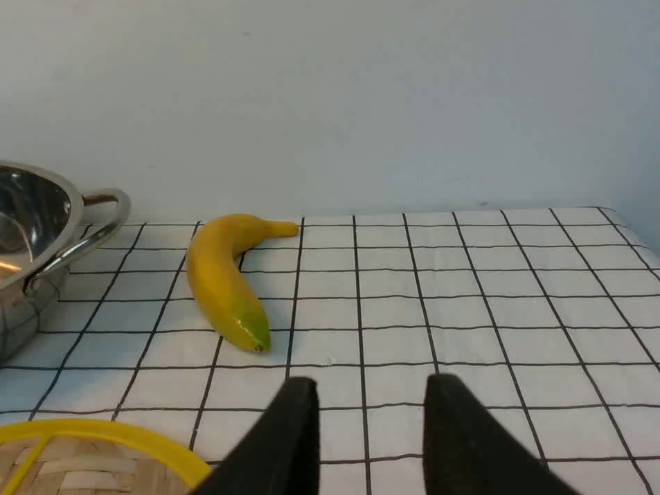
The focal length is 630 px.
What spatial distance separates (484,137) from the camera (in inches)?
22.48

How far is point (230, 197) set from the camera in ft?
1.945

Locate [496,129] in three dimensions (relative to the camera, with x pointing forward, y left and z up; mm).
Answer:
(568, -151, 107)

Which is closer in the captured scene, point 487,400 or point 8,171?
point 487,400

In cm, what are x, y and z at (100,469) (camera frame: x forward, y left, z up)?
(31.1, 11.2, -10.8)

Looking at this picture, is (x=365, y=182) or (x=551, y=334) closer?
(x=551, y=334)

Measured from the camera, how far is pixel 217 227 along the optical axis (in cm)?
50.9

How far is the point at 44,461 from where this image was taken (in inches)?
12.41

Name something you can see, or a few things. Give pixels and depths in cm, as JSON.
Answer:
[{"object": "lid", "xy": [34, 462], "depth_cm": 31.4}]

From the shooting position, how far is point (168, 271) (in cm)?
51.4

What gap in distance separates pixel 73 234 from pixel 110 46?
0.617 ft

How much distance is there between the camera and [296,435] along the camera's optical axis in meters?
0.091

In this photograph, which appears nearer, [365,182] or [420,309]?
[420,309]

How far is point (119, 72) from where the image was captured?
53.6 cm

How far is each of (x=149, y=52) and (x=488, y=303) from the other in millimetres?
341

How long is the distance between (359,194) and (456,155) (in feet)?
0.321

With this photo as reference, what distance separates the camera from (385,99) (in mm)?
552

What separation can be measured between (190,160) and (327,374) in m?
0.269
